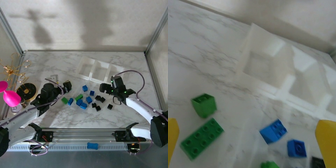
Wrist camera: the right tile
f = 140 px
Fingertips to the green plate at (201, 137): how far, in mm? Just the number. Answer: 146
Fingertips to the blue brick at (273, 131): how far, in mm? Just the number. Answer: 181
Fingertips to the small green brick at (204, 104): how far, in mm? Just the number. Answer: 157
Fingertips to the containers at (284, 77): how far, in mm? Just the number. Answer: 244
